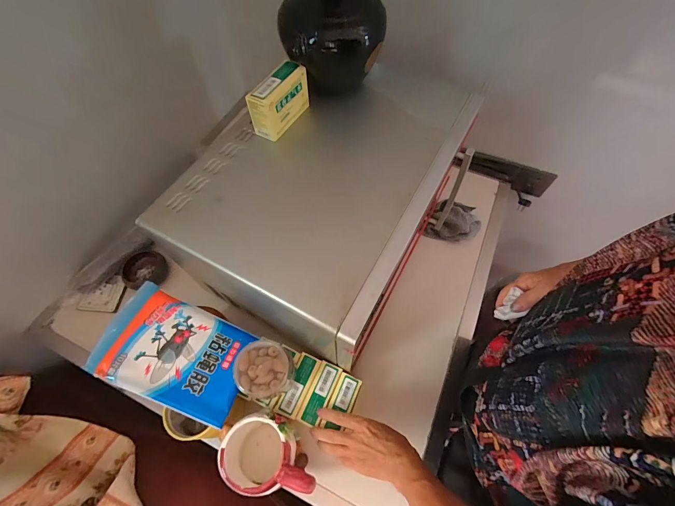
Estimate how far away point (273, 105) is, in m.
0.466
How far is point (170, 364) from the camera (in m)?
0.475
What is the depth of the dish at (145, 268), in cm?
68.9
